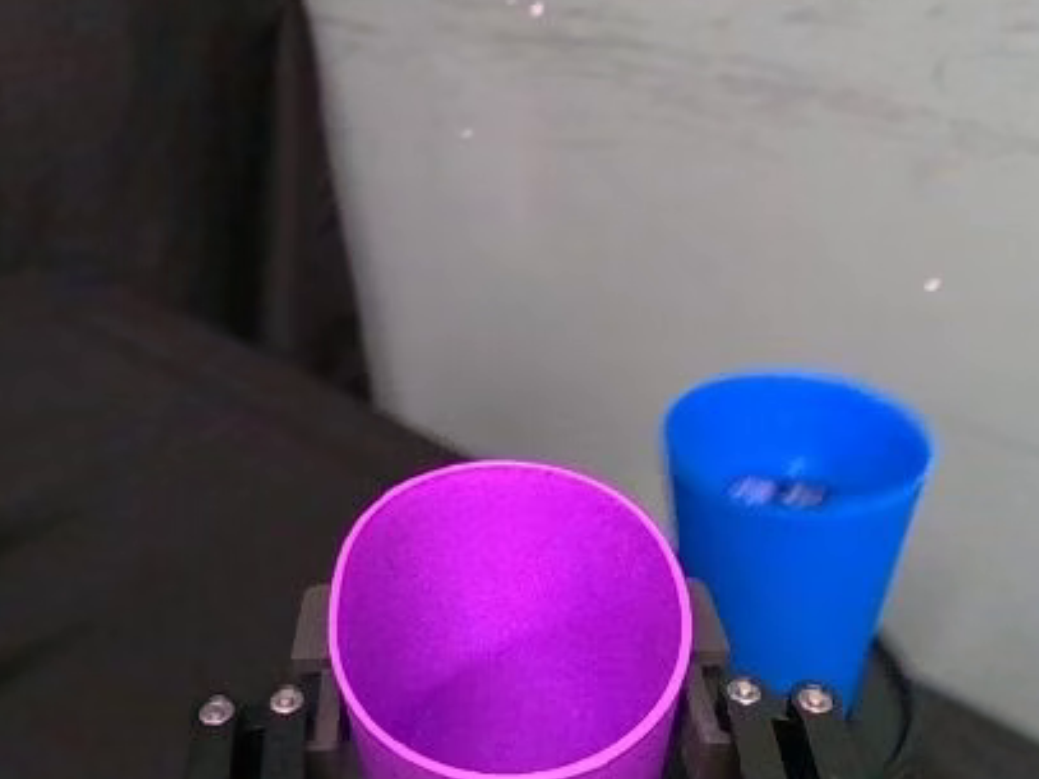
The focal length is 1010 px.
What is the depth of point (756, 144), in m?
0.671
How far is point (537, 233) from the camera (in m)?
0.858
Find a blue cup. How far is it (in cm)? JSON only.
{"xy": [800, 468], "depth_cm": 28.1}
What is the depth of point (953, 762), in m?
0.359
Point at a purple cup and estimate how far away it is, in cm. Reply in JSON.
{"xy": [511, 598], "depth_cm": 17.3}
